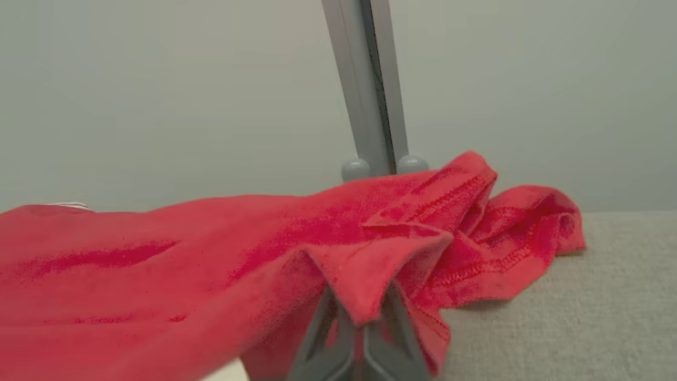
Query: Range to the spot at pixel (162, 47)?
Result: Maybe 22.7in.
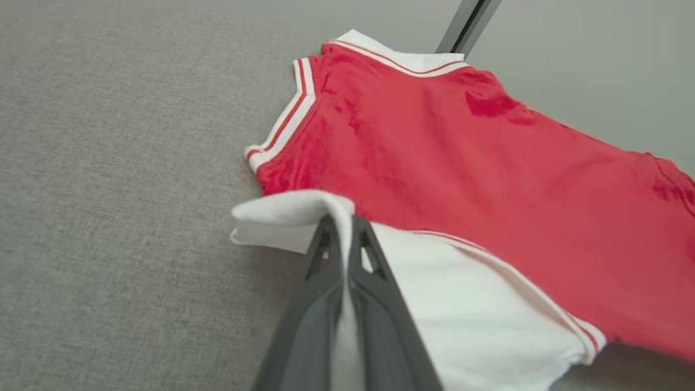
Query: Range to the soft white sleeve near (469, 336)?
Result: Maybe 4.4in.
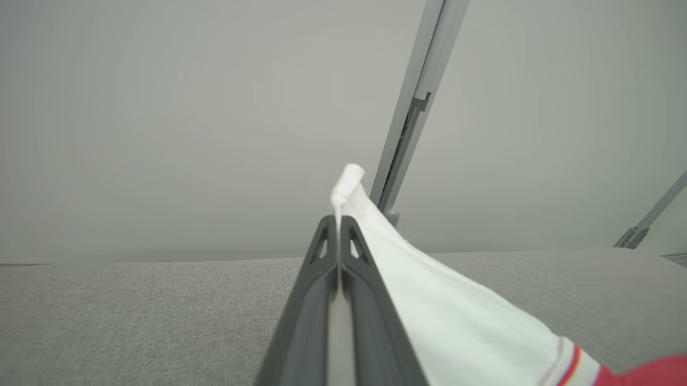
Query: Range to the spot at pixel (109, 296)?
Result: Maybe 7.6in.
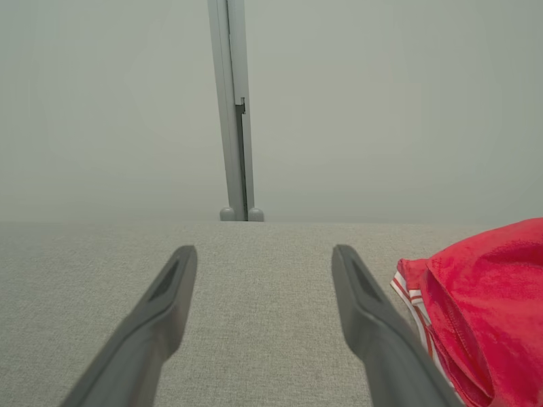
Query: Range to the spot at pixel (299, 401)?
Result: Maybe 9.3in.
